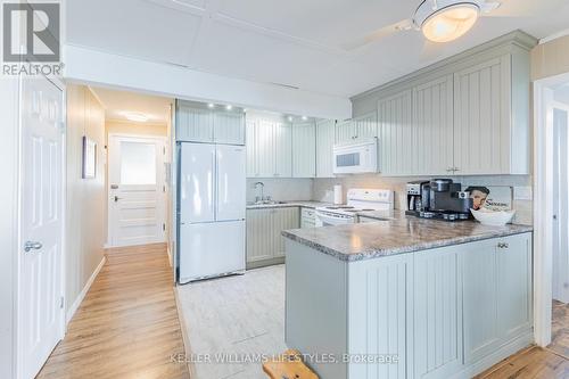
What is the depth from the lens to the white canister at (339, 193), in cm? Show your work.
Edge pixels: (337, 184), (338, 204)
Real span across the view ≈ 32.1 cm
Apparent span = sqrt((338 - 337)^2 + (204 - 184)^2) = 20 px
Focal length ≈ 270 px
Depth = focal length * real span / apparent span = 270 * 32.1 / 20 = 433.4 cm
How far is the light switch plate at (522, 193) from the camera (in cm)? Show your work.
Edge pixels: (514, 193), (531, 193)
Real span across the view ≈ 15.0 cm
Apparent span = 531 - 514 = 17 px
Depth = focal length * real span / apparent span = 270 * 15.0 / 17 = 238.2 cm
